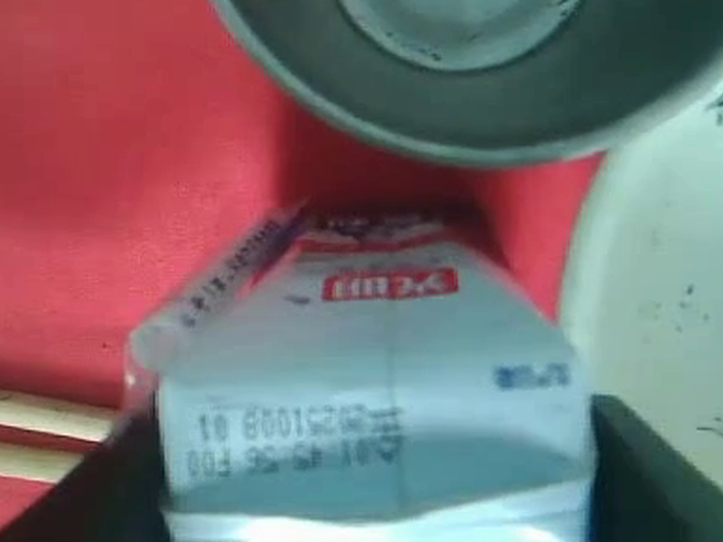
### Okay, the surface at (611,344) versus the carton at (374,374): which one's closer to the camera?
the carton at (374,374)

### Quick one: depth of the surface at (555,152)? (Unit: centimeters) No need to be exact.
about 11cm

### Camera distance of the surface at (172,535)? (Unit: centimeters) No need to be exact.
about 10cm

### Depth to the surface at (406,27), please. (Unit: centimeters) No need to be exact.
about 18cm

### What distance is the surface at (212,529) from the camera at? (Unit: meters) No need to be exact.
about 0.09m

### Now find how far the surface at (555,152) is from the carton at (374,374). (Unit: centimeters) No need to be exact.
about 4cm

